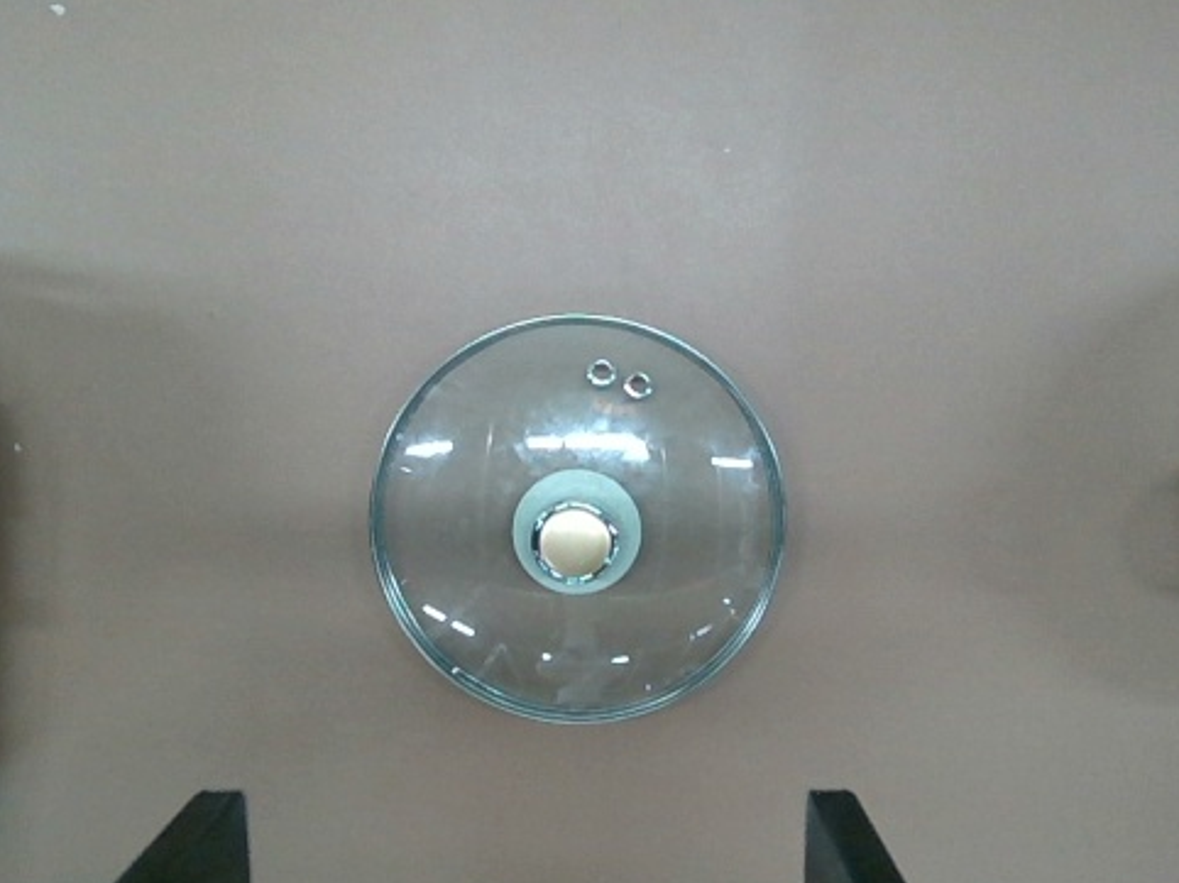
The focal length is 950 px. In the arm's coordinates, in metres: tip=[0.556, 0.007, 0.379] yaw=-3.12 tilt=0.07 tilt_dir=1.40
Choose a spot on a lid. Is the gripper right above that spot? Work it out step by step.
Lid: at (578, 490)
Going straight down, the gripper lands at: (581, 454)
Error right in the image ≈ -0.001 m
Error up in the image ≈ -0.014 m
Image right, in the arm's axes = (cos(yaw), sin(yaw)) = (cos(-3.12), sin(-3.12)) = (-1.000, -0.022)
Image up, in the arm's axes = (-sin(yaw), cos(yaw)) = (0.022, -1.000)
Move = error right · image right + error up · image up = -0.001 · (-1.000, -0.022) + (-0.014) · (0.022, -1.000) = (0.001, 0.014) m
Target = tip + move = (0.556, 0.007) + (0.001, 0.014) = (0.557, 0.021) m
Distance to move = √(0.001² + 0.014²) = 0.014 m
Lined up (within 0.02 m)? 0.014 < 0.02, so yes
